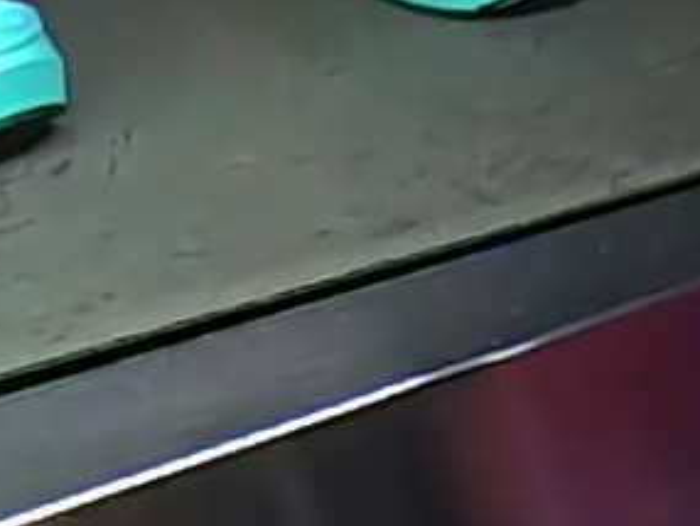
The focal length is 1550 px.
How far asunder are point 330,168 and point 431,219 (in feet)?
0.14

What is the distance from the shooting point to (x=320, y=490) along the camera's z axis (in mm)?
737

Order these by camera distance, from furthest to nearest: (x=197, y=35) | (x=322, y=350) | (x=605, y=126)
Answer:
(x=197, y=35), (x=605, y=126), (x=322, y=350)

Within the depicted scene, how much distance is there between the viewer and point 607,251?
0.38 meters

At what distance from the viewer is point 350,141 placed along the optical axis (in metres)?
0.45

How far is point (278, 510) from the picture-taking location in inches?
28.77

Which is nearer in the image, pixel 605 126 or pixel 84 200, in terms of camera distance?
pixel 84 200

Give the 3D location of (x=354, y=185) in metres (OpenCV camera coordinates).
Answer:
(0.002, -0.021, 0.425)

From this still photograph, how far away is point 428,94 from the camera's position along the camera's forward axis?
48.9 cm

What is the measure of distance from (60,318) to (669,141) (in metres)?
0.19

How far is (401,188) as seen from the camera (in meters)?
0.42

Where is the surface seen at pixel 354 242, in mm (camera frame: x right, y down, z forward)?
(2, -5, 395)

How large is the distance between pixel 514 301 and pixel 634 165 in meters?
0.10

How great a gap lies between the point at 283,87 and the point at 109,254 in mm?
120

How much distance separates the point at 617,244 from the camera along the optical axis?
14.98 inches

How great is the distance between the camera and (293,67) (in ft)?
1.68

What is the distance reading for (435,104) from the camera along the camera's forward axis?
48.3 centimetres

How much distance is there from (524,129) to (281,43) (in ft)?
0.35

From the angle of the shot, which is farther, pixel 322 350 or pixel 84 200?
pixel 84 200

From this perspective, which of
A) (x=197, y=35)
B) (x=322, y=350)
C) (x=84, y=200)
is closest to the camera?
(x=322, y=350)

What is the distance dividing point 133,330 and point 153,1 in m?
0.24

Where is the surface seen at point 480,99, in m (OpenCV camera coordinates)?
(0.041, -0.051, 0.486)
